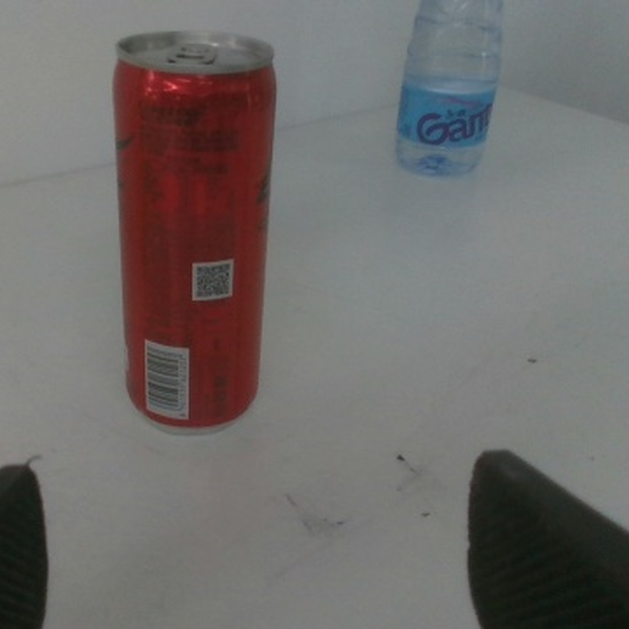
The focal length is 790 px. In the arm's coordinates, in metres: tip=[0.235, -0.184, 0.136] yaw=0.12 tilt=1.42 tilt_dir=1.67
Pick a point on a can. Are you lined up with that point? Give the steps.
Can: at (191, 228)
Going straight down, the gripper lands: below the picture
Error right in the picture ≈ -0.014 m
Error up in the picture ≈ 0.167 m
Picture right, in the arm's axes = (cos(yaw), sin(yaw)) = (cos(0.12), sin(0.12)) = (0.993, 0.120)
Picture up, in the arm's axes = (-sin(yaw), cos(yaw)) = (-0.120, 0.993)
Move = error right * picture right + error up * picture up = -0.014 * (0.993, 0.120) + 0.167 * (-0.120, 0.993) = (-0.034, 0.164) m
New position = tip + move = (0.235, -0.184) + (-0.034, 0.164) = (0.201, -0.020) m
Length of the move = sqrt((-0.034)^2 + 0.164^2) = 0.167 m
Lined up (within 0.02 m)? 0.167 >= 0.02, so no
